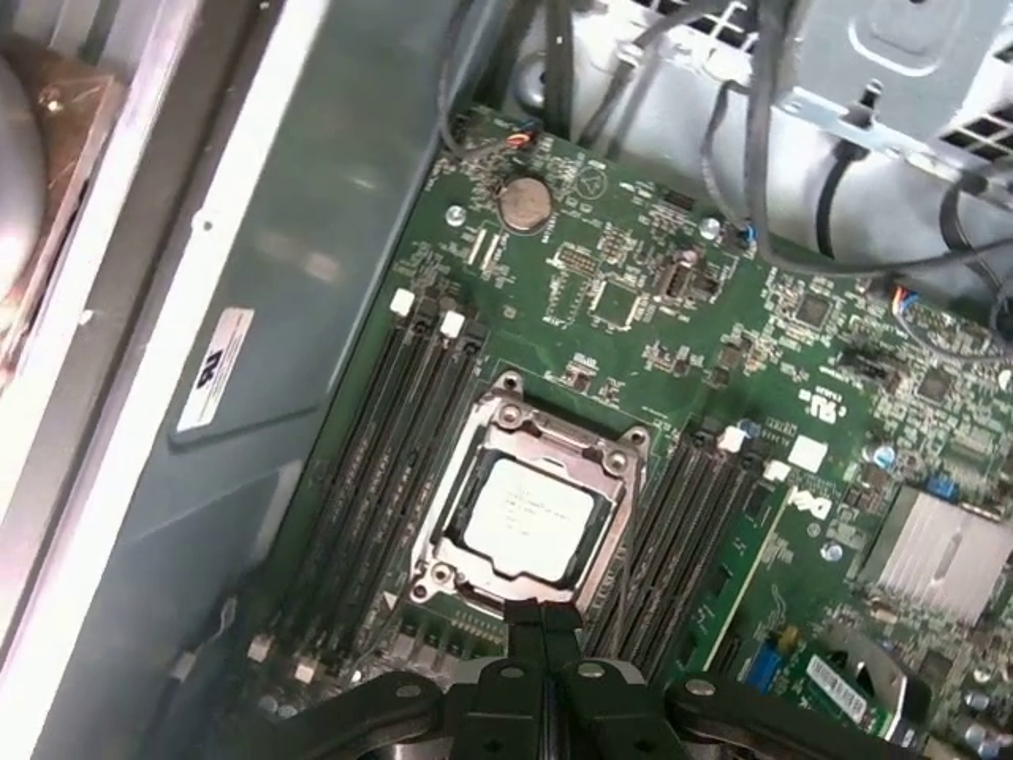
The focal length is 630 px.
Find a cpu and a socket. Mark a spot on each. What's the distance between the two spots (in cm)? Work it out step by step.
Cpu: at (532, 516), depth: about 25.2 cm
Socket: at (545, 431), depth: about 25.2 cm
Difference across the image: about 3.5 cm
Depth difference = 25.2 - 25.2 = 0.0 cm
Distance = sqrt(difference across the image^2 + depth difference^2) = sqrt(3.5^2 + 0.0^2) = 3.5 cm
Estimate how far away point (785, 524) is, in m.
0.26
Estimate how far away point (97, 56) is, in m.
0.27
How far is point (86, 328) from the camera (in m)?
0.10
